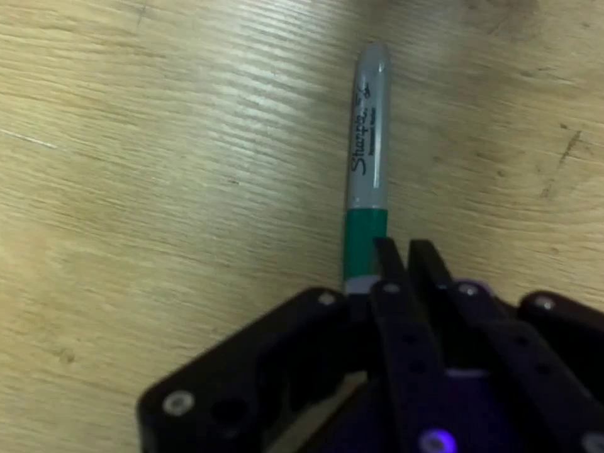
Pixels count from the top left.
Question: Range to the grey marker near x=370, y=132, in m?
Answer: 0.216

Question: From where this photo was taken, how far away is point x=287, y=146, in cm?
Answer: 23.9

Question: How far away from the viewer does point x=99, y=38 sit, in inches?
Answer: 9.4

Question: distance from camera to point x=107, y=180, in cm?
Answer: 23.2

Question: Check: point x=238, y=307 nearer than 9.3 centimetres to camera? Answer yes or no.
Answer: no

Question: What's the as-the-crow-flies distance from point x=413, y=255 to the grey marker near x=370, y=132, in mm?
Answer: 74

